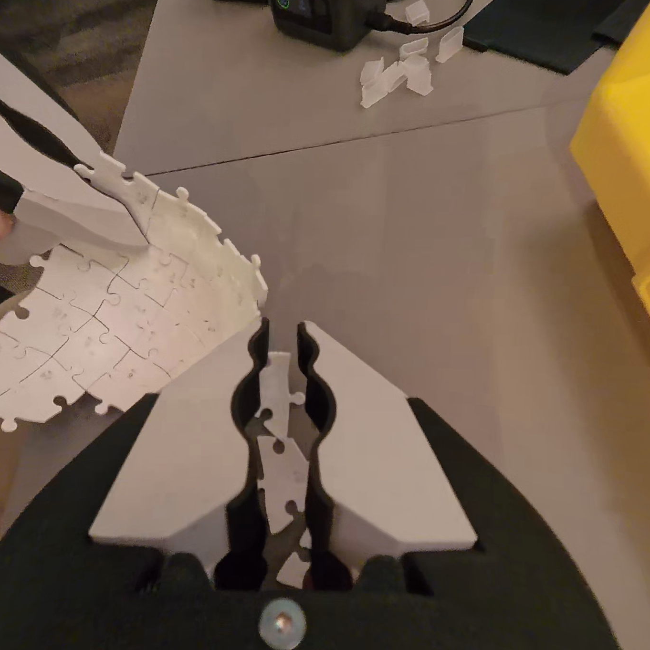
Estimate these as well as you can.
- point (15, 593) to point (416, 553) straight line (centimetres): 6.1
- farther from camera (point (568, 298) vs point (15, 593)): point (568, 298)
- nearer of point (245, 567) and point (416, 553): point (416, 553)
- point (565, 433) distance to camera (centimetres): 15.3
- d_depth(point (350, 189), point (620, 339)) (centimetres): 5.6
